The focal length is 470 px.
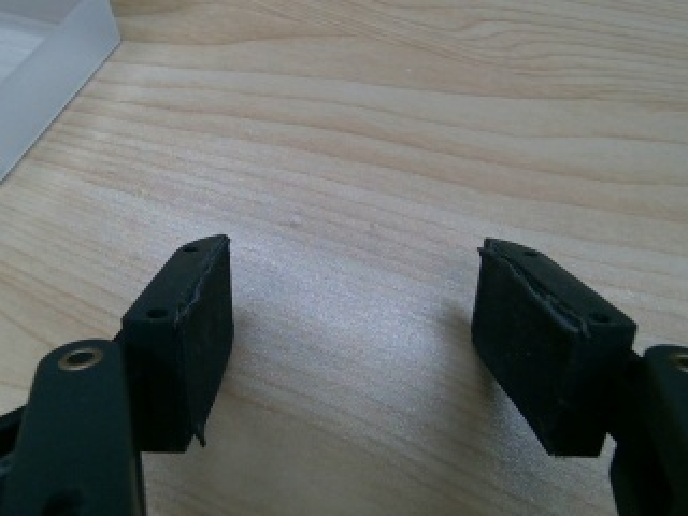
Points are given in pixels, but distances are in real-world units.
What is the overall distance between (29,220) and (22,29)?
0.083 meters

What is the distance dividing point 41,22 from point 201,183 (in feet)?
0.314

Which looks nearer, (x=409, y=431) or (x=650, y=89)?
(x=409, y=431)

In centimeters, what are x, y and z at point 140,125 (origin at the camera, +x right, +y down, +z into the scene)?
(-6.0, -3.9, 13.4)

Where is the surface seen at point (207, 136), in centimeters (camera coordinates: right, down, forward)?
(-4.0, -3.5, 13.3)

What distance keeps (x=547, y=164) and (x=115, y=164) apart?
121mm

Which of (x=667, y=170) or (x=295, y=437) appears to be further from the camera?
(x=667, y=170)

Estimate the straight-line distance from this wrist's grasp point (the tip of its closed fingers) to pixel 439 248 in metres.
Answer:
0.025

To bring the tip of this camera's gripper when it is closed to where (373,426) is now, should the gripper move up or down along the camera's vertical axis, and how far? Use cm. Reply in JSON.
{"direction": "down", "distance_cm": 2.8}

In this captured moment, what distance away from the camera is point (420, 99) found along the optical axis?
0.477ft

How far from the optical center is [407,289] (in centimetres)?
11.3

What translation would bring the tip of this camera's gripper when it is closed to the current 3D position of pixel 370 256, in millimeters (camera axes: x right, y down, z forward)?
(5, -7, 4)

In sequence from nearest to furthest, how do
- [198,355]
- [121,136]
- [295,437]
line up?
[198,355]
[295,437]
[121,136]

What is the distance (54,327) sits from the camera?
10.2 centimetres

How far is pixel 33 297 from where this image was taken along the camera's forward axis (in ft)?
0.347

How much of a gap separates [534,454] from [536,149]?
0.084 m

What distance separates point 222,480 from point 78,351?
0.145 feet

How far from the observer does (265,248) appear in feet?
0.381

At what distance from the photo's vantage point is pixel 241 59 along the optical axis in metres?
0.151

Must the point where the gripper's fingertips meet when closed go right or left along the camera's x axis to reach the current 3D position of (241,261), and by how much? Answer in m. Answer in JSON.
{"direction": "left", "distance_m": 0.027}

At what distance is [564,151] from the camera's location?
13.8 centimetres

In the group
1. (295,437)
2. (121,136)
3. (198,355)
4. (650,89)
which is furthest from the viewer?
(650,89)

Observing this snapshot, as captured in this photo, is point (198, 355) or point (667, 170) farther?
point (667, 170)

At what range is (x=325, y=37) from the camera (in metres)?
0.158

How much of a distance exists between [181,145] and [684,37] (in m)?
0.173

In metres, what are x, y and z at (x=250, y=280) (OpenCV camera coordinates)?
(-0.023, 0.005, 0.112)

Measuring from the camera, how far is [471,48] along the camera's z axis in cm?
15.9
